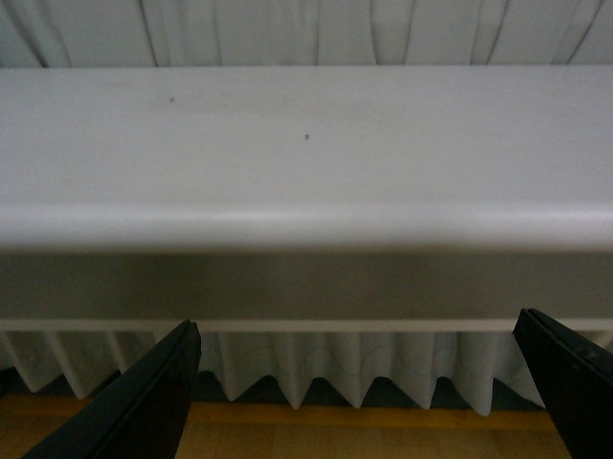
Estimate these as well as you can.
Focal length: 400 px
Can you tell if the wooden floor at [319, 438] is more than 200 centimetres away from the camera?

nope

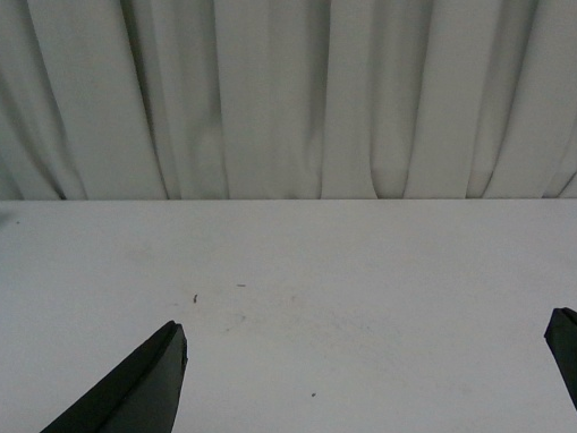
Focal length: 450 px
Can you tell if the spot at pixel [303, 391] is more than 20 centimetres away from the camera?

yep

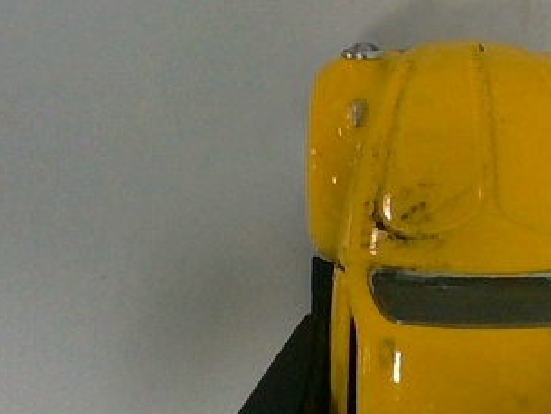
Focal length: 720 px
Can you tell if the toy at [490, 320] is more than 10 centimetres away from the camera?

nope

